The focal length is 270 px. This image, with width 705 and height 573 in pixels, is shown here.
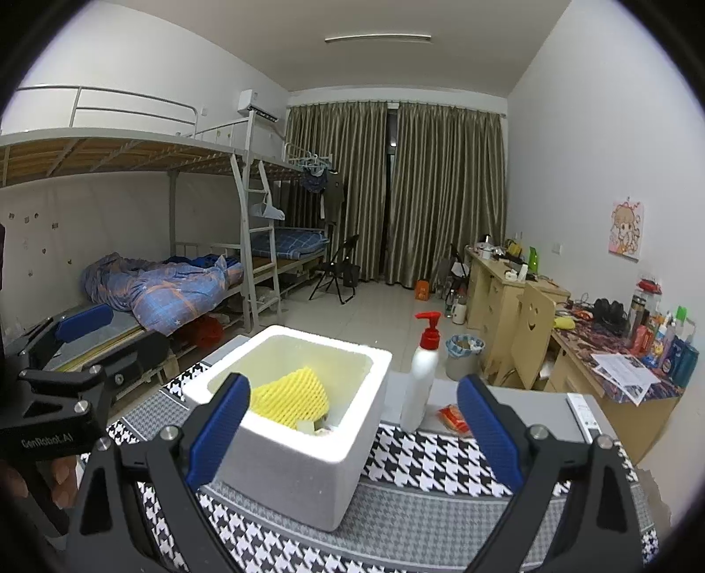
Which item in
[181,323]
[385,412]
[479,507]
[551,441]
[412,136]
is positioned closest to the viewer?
[551,441]

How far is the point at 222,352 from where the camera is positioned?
22.62 inches

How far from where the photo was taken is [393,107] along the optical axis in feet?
10.51

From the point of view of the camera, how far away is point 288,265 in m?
2.88

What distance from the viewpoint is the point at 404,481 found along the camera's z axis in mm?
304

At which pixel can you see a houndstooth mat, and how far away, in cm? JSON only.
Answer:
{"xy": [423, 467], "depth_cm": 32.6}

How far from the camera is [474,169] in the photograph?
124.63 inches

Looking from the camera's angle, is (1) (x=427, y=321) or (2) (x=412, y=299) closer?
(1) (x=427, y=321)

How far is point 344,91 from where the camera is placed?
10.740 ft

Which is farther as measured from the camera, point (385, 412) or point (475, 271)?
point (475, 271)

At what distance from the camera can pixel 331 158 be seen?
3592 mm

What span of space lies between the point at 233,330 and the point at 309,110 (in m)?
3.52

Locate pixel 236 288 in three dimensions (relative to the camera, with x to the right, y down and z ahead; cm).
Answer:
(-89.8, -9.2, 196.3)

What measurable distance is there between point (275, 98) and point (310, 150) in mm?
1086

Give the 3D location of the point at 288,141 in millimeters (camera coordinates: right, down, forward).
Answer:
(-1026, -2553, 3718)

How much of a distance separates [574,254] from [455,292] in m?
1.63

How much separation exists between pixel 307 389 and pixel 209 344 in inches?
68.99

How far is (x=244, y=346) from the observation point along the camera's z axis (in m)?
0.31

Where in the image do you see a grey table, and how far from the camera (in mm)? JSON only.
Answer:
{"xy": [520, 399], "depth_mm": 466}
